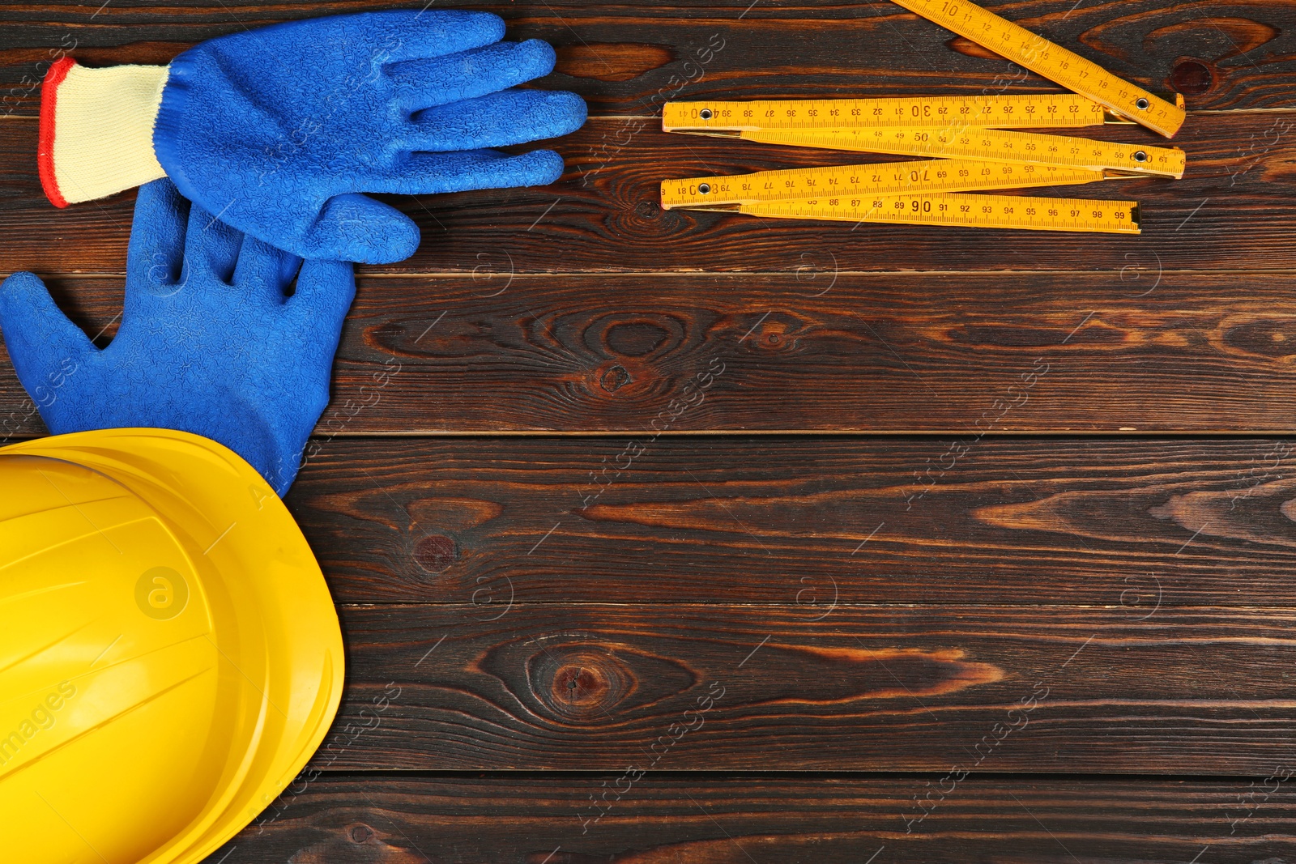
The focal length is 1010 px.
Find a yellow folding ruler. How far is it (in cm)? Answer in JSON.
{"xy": [910, 194], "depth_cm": 40.6}
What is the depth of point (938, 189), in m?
0.406
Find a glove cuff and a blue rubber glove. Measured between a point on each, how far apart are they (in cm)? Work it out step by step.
Glove cuff: at (97, 129), depth ≈ 40.2 cm
Blue rubber glove: at (355, 123), depth ≈ 39.6 cm
Offset across the image ≈ 10.4 cm
Depth offset = 40.2 − 39.6 = 0.6 cm
Total distance = √(offset across the image² + depth offset²) = √(10.4² + 0.6²) = 10.4 cm
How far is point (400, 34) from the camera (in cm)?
39.8
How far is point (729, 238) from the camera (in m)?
0.410
